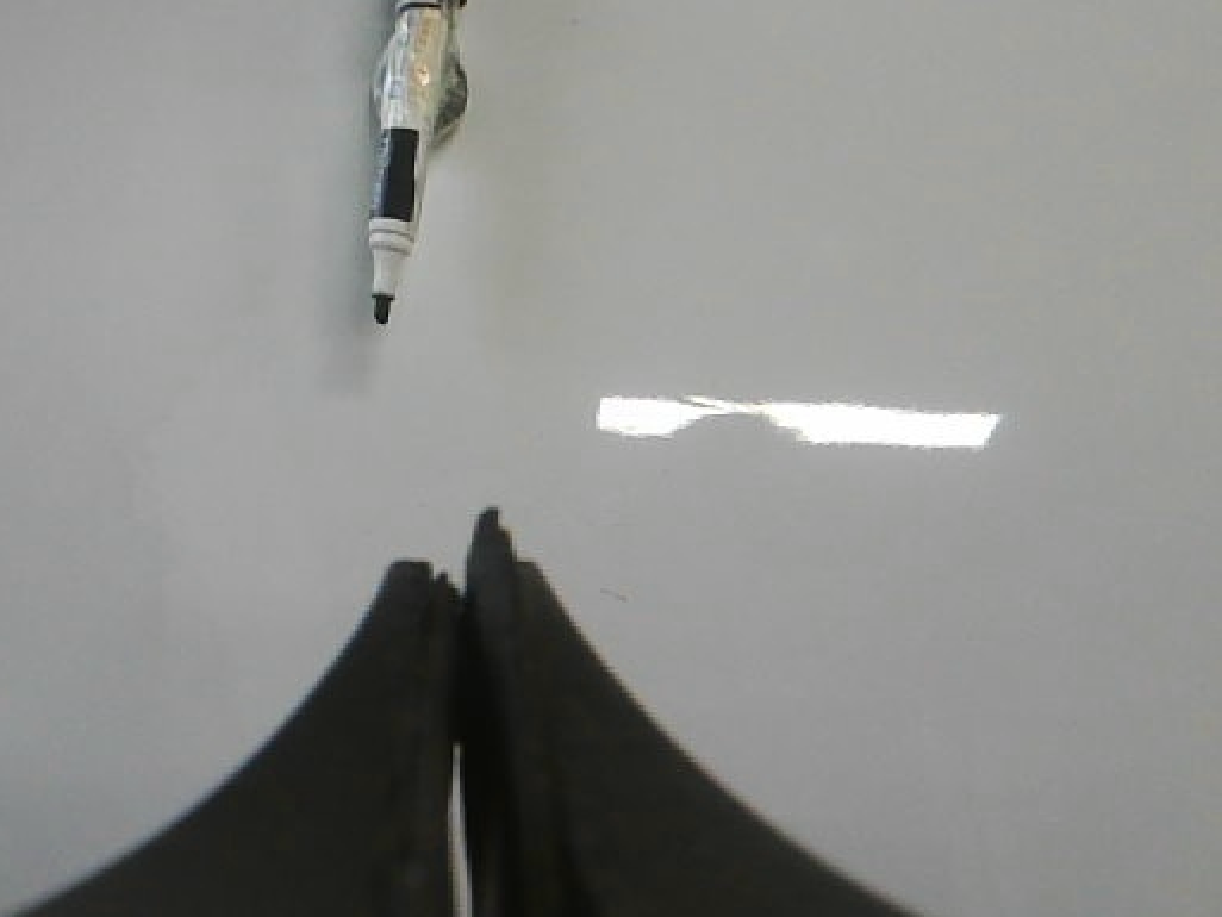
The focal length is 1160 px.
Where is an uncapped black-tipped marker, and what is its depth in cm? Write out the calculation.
Pixel: (410, 101)
Endpoints: (374, 100), (464, 110)
Size in the image = √((464 − 374)² + (110 − 100)²) = 91 px
Physical size ≈ 2.9 cm
Depth = focal length × physical size / size in the image = 1160 × 2.9 / 91 = 37.0 cm
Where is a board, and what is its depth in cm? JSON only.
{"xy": [944, 146], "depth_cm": 35.9}
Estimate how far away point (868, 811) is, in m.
0.35
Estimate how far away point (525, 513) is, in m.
0.35
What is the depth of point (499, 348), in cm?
35.9
